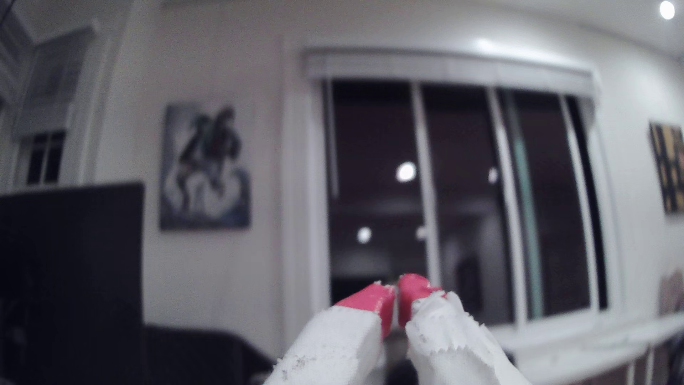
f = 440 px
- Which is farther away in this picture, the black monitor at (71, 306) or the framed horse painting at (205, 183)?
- the framed horse painting
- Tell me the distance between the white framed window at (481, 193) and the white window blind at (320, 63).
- around 47 centimeters
